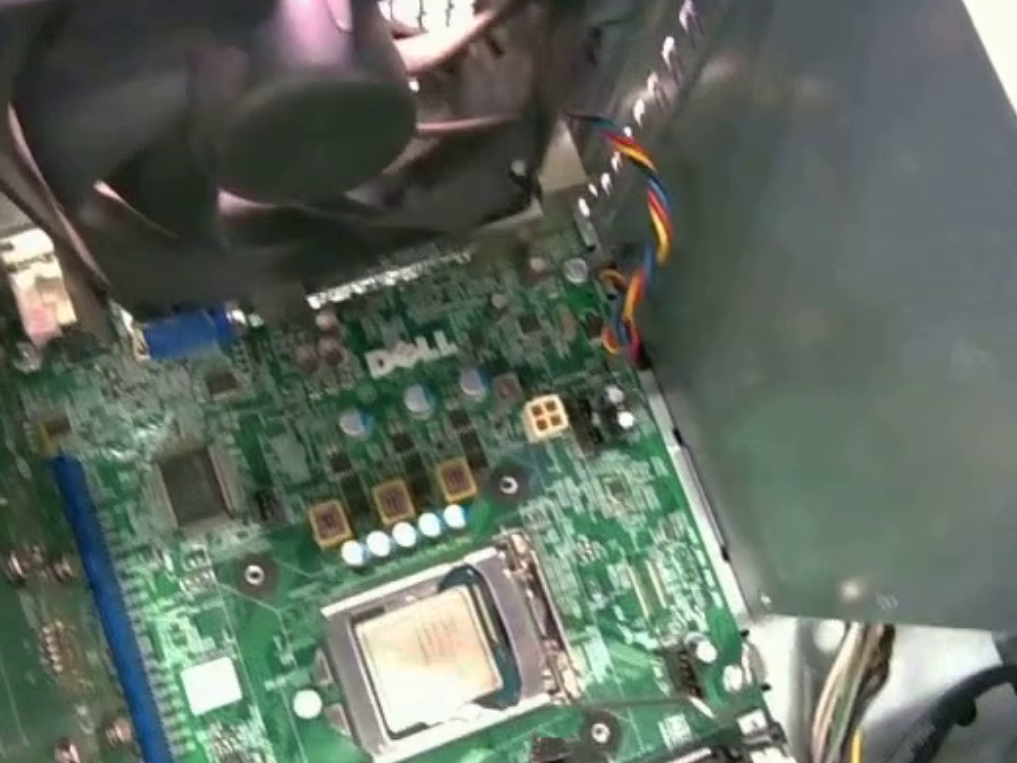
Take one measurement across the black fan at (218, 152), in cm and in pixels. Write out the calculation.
True span ≈ 9.4 cm
Edge pixels: (30, 152), (541, 152)
Span in the image = 541 - 30 = 511 px
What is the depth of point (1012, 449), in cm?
12.1
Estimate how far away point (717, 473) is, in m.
0.233
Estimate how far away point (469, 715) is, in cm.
21.0
